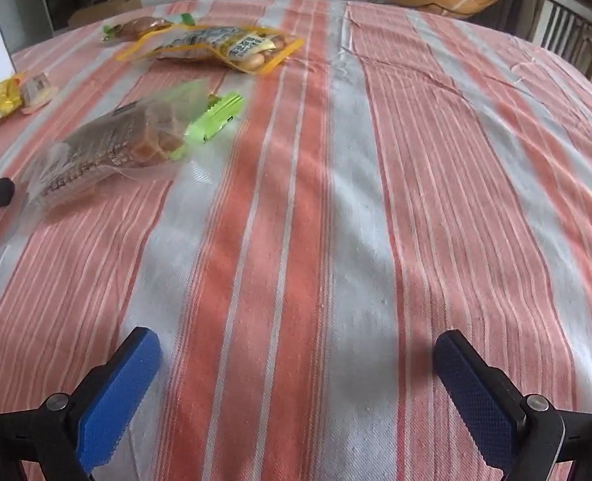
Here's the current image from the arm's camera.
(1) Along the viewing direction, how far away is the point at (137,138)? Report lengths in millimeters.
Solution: Approximately 136 millimeters
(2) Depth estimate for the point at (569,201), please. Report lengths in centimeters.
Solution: Approximately 15.6 centimeters
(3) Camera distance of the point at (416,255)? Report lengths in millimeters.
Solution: Approximately 134 millimeters
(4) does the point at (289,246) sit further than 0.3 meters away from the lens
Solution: No
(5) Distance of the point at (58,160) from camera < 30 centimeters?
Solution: Yes
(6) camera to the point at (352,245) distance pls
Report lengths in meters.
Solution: Approximately 0.137 meters
